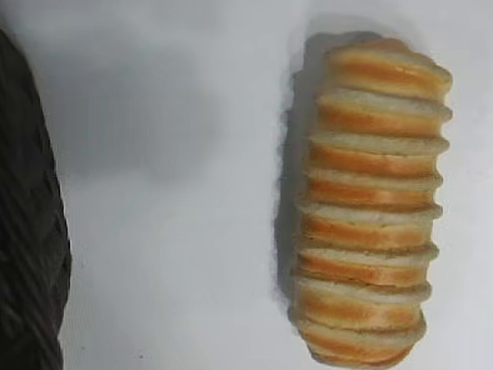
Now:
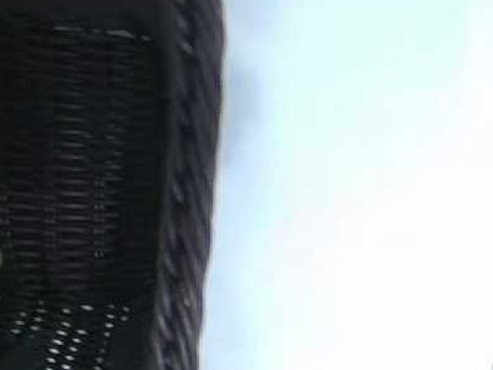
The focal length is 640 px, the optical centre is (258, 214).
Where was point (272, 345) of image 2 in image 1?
[174, 309]
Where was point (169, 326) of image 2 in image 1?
[14, 311]
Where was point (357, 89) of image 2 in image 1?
[196, 49]
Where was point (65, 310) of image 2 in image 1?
out of view
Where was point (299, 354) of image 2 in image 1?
[202, 311]
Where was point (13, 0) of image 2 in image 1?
out of view
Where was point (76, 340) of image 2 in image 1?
out of view
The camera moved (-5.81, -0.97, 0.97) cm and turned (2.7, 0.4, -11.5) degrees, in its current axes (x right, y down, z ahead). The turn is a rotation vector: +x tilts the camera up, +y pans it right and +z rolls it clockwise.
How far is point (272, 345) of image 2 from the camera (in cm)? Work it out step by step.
In image 1: (174, 309)
Lens distortion: small
Corrected for the turn = (174, 309) rotated by (-2.7, -0.4, 11.5) degrees = (148, 321)
Disparity in x = 148 − 272 = -124 px
Pixels from centre = 148 − 258 = -110 px
Depth = (focal length × move right − pixels from centre × move ahead) / disparity = (640 × (-5.81) − (-110) × 0.97) / (-124) = (-3718.4 − (-106.7)) / (-124) = -3611.7 / (-124) = 29.1 cm
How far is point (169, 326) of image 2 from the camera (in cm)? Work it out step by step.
In image 1: (14, 311)
Lens distortion: small
Corrected for the turn = (14, 311) rotated by (-2.7, -0.4, 11.5) degrees = (-10, 290)
Disparity in x = -10 − 169 = -179 px
Pixels from centre = -10 − 258 = -268 px
Depth = (focal length × move right − pixels from centre × move ahead) / disparity = (640 × (-5.81) − (-268) × 0.97) / (-179) = (-3718.4 − (-259.96)) / (-179) = -3458.44 / (-179) = 19.3 cm
